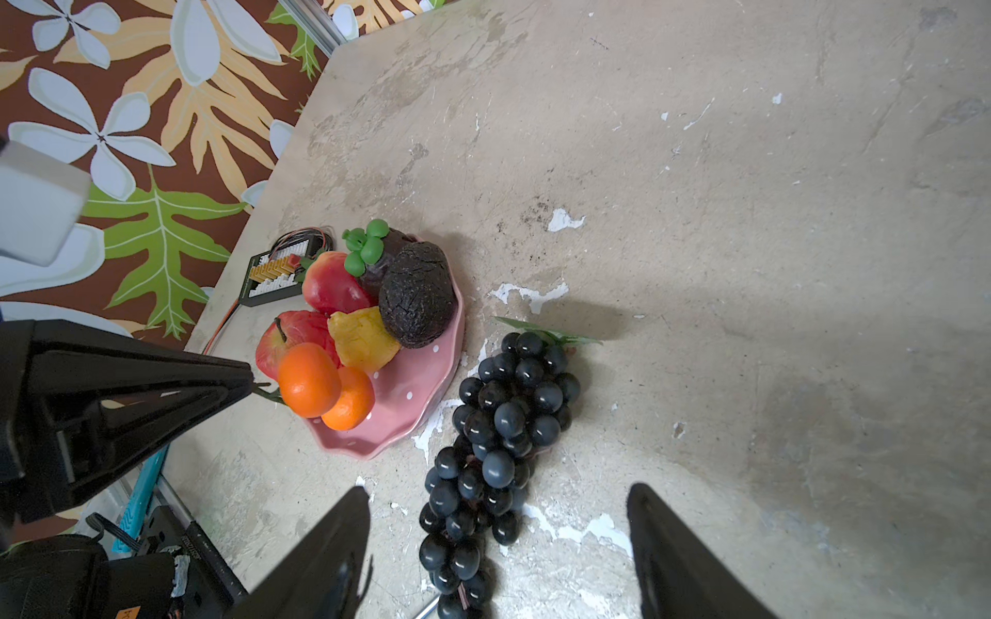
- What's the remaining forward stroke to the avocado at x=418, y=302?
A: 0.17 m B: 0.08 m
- A: 0.17 m
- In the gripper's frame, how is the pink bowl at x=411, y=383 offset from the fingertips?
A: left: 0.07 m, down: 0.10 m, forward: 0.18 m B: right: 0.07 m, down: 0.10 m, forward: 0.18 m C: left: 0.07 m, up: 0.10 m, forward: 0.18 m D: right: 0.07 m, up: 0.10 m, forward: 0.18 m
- A: left: 0.07 m, down: 0.10 m, forward: 0.18 m
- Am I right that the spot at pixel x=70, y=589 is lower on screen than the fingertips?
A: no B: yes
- B: yes
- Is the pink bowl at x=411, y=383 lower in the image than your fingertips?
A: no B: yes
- A: no
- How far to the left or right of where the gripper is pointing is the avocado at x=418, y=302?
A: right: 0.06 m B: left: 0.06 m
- B: left: 0.06 m
